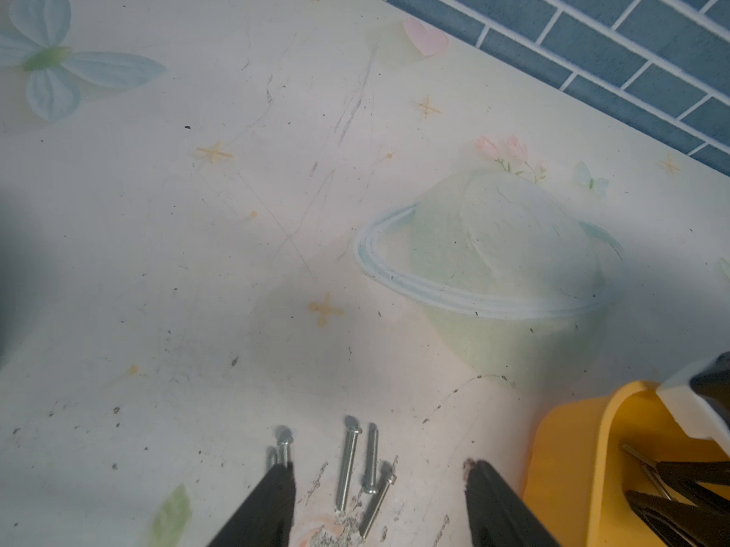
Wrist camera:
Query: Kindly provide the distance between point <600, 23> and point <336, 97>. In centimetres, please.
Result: 30.1
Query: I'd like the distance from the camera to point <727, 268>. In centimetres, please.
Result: 33.8
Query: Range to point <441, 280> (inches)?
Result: 9.5
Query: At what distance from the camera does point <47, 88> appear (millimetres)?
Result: 224
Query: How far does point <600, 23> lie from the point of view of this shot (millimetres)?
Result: 333
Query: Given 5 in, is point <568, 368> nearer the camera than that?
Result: No
